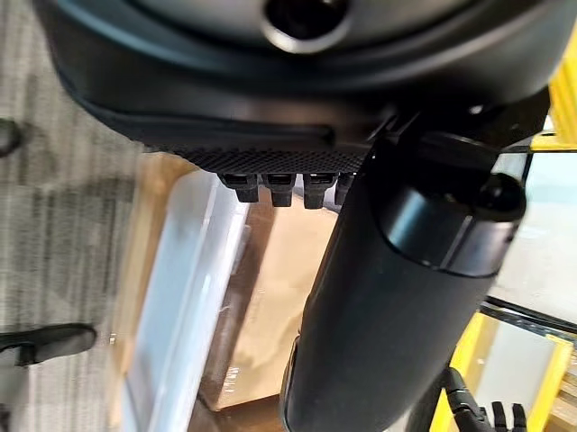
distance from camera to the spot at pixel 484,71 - 4.2 cm
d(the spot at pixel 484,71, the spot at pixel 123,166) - 66.6 cm
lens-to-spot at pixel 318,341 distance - 5.9 cm
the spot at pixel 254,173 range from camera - 10.6 cm
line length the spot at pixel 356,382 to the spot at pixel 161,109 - 6.9 cm
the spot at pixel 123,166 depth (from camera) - 56.3 cm
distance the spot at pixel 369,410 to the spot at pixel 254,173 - 8.5 cm
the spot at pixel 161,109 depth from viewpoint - 5.1 cm
